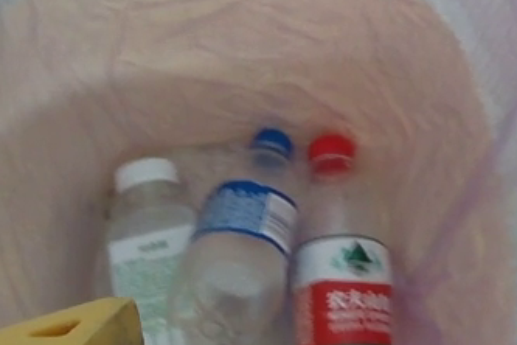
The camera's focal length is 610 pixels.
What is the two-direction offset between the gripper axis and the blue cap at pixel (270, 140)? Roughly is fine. 2 in to the left, 5 in down
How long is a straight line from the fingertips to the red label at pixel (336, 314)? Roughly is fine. About 10 in
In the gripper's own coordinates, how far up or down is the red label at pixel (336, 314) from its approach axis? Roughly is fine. 7 in down
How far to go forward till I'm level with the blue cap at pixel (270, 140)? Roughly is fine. About 12 in
